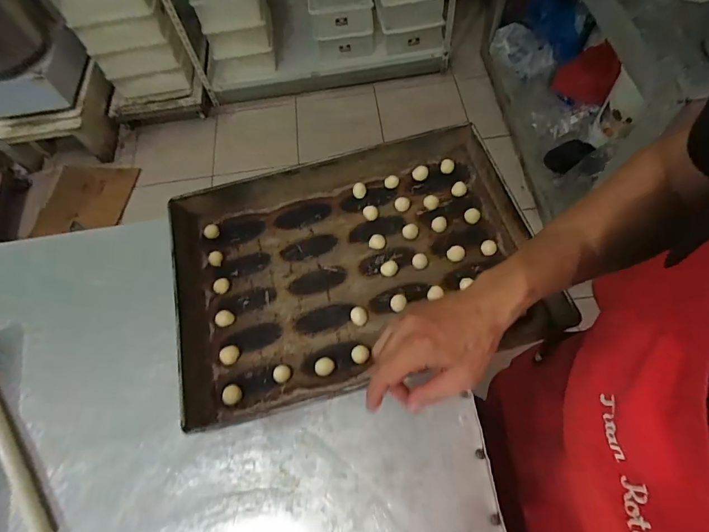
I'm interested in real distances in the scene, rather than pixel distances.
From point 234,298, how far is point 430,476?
364 millimetres

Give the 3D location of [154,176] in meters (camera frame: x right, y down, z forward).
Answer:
(-0.893, -0.399, 1.808)

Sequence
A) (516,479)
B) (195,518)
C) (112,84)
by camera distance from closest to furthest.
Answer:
(195,518) < (516,479) < (112,84)

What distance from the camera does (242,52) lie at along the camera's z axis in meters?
1.721

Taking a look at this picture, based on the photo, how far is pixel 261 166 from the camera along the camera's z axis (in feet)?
6.055

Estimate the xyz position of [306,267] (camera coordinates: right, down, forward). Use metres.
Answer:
(-0.074, 0.003, 0.625)

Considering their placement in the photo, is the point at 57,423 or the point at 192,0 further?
the point at 192,0

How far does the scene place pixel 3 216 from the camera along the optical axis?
200.8 centimetres

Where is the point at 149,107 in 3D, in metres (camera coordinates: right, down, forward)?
(-0.961, -0.741, 1.892)

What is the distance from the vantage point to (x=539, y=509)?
556 millimetres

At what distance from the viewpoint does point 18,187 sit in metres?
1.944

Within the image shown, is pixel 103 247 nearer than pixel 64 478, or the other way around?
pixel 64 478

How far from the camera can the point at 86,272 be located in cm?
63.8

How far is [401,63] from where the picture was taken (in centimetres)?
189.5

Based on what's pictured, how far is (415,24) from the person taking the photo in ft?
5.794

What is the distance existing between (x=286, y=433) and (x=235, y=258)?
0.916ft

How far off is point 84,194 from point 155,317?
1.415 meters

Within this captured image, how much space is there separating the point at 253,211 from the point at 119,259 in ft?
0.730

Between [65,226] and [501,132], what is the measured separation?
192.3cm

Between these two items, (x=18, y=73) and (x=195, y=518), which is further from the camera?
(x=18, y=73)

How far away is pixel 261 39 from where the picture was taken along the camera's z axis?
167.7 centimetres

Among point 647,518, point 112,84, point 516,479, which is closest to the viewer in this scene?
point 647,518

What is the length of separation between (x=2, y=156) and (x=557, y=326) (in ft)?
7.646
